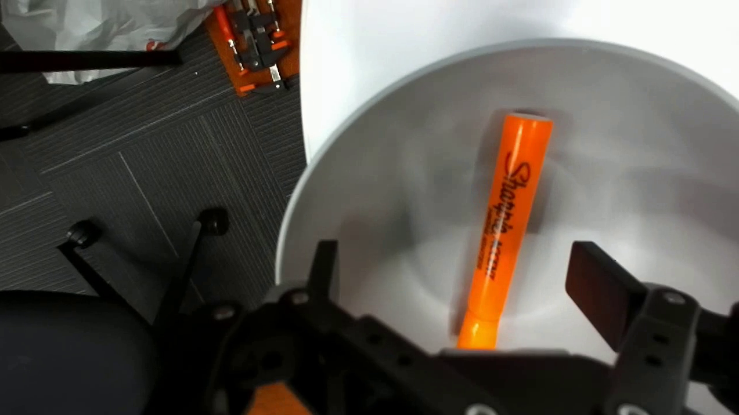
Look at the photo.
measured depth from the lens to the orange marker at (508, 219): 186 millimetres.
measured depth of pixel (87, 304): 758 millimetres.
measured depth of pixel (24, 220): 1122 millimetres.
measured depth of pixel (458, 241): 212 millimetres.
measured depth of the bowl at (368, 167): 173 millimetres.
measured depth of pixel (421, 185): 205 millimetres.
